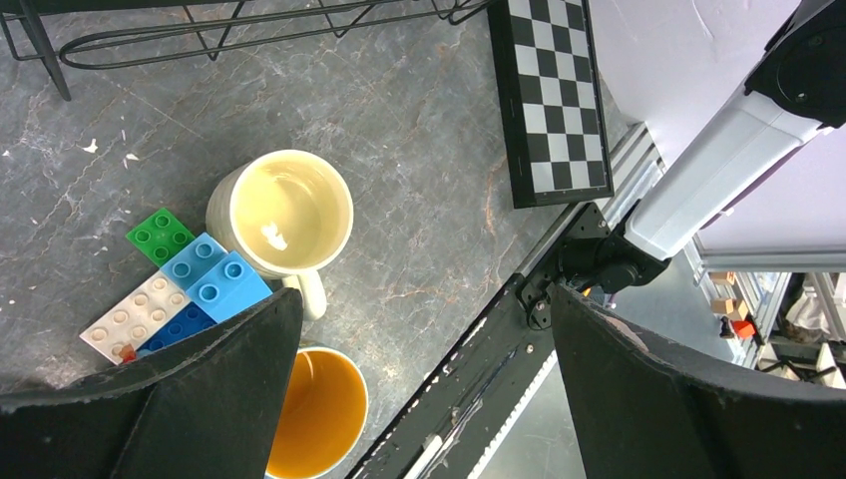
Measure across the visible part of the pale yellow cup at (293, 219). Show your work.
True size ≈ 9.2 cm
Edge pixels: (236, 170), (335, 256)
Size in pixels = √((335 − 236)² + (256 − 170)²) = 131 px
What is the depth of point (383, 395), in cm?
43.3
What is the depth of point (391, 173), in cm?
45.2
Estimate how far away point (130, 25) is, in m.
0.331
